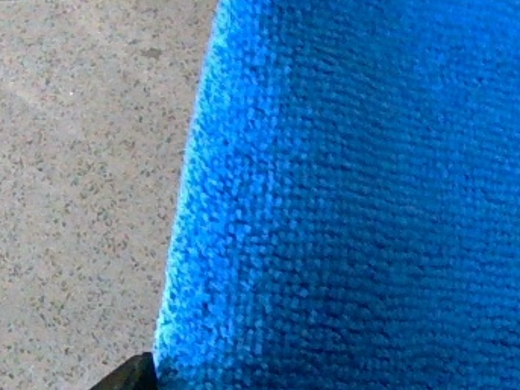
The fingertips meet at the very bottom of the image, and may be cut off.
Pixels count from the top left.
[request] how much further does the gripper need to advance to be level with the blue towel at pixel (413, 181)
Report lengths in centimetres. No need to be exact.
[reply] approximately 2 cm
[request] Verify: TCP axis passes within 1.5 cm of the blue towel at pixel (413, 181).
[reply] no
